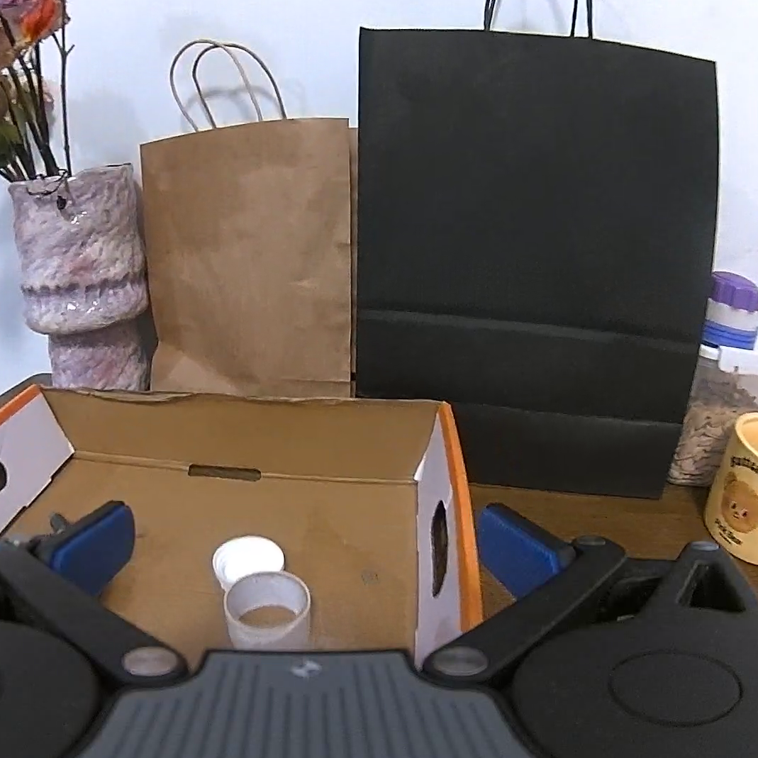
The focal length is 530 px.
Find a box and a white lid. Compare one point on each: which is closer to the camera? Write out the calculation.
Box: pixel (235, 403), depth ≈ 38.2 cm
White lid: pixel (248, 560), depth ≈ 29.6 cm
Depths: 29.6 < 38.2
Answer: white lid
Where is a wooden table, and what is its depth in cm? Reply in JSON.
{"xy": [590, 508], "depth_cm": 34.5}
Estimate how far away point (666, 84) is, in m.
0.240
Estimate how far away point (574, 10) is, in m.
0.288
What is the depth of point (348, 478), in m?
0.393
